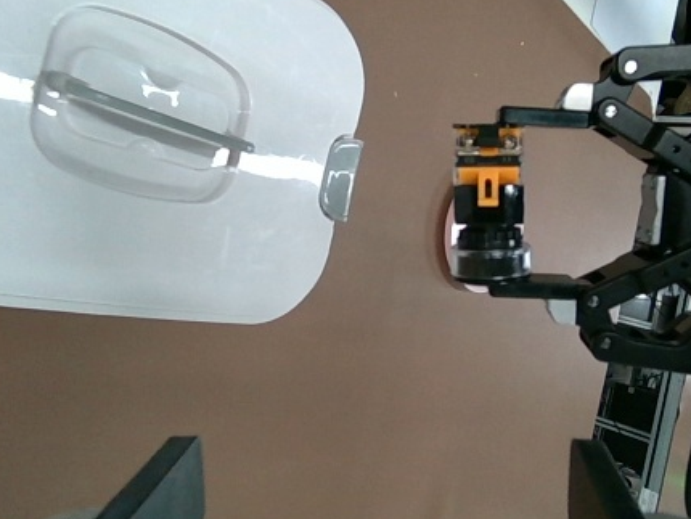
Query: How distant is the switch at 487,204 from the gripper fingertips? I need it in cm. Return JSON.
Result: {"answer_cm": 11.2}
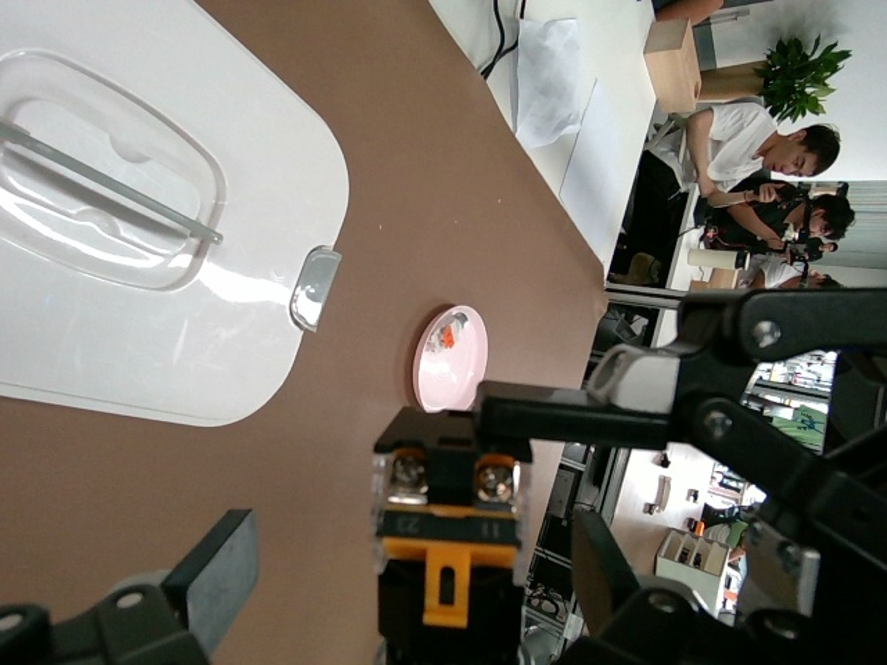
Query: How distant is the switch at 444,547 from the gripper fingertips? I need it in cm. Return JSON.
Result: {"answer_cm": 1.9}
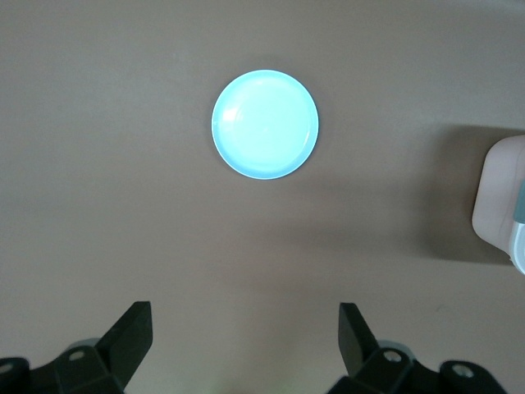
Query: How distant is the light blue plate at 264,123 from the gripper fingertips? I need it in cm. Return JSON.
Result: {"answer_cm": 44.4}
